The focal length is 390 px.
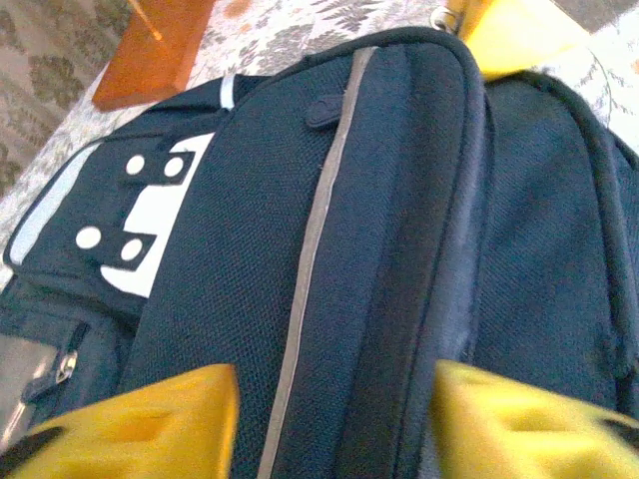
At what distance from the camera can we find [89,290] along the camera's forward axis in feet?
0.724

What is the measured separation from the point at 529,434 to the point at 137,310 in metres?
0.189

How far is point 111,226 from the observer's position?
0.242 meters

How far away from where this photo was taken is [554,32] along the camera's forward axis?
120 mm

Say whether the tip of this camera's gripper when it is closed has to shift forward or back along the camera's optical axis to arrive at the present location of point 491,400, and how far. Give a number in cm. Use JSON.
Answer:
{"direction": "back", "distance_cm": 2.3}

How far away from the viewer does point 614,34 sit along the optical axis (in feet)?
1.014

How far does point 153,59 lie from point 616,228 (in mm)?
511

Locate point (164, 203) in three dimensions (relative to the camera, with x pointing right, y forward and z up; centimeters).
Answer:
(-9.6, 23.4, 2.2)

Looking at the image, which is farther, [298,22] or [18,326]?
[298,22]

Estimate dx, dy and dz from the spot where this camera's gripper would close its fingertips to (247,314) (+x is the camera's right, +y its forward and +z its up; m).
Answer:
(-0.029, 0.048, 0.007)

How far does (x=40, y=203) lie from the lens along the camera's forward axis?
0.289 metres

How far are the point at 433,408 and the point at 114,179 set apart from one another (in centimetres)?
25.8

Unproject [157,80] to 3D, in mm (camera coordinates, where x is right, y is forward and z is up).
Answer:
(-192, 447, 185)

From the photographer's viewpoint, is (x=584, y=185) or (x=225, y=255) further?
(x=225, y=255)

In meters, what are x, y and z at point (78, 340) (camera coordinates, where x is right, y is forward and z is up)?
(-0.132, 0.207, -0.054)

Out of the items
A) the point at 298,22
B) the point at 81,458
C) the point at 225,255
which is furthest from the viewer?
the point at 298,22

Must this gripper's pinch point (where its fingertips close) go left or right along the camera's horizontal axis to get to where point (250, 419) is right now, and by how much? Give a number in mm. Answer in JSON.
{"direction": "left", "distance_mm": 25}

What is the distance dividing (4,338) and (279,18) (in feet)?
1.376

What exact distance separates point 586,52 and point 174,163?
32.9 centimetres

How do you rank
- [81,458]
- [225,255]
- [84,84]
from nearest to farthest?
1. [81,458]
2. [225,255]
3. [84,84]

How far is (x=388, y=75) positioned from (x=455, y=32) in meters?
0.030

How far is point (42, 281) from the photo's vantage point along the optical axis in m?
0.241

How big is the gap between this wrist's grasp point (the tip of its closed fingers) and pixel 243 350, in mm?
52

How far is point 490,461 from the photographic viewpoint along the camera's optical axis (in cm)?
6.0

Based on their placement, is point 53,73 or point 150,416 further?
point 53,73

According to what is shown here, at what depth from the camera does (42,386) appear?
20.3cm

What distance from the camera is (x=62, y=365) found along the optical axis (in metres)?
0.203
